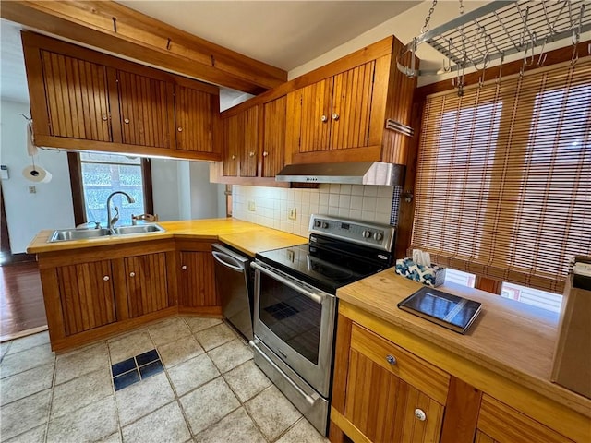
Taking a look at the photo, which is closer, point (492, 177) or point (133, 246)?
point (492, 177)

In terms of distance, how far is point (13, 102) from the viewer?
3.53m

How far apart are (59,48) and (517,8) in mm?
2804

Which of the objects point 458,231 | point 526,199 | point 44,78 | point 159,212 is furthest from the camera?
point 159,212

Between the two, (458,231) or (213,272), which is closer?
(458,231)

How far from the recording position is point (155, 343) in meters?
2.11

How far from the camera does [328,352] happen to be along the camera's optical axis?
50.9 inches

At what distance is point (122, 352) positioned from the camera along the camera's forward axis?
2.00 metres

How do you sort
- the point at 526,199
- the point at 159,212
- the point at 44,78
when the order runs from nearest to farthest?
1. the point at 526,199
2. the point at 44,78
3. the point at 159,212

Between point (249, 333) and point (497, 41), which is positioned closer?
point (497, 41)

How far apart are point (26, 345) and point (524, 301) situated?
357 centimetres

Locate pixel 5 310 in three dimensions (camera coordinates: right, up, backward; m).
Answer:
(-3.04, -0.93, -2.53)

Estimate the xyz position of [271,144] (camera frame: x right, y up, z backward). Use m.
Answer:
(-0.20, 0.66, -2.07)

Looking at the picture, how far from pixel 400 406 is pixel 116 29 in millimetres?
2591

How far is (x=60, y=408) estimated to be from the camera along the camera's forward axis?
1503 mm

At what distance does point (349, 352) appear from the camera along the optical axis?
1.21 meters

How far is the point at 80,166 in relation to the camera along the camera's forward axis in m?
4.06

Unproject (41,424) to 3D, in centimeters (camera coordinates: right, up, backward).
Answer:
(-148, -118, -140)

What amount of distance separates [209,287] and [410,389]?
198 centimetres

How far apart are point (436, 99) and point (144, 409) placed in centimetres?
258

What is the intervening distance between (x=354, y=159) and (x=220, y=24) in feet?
4.36

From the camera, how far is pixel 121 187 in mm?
4422

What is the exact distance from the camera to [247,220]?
10.0ft
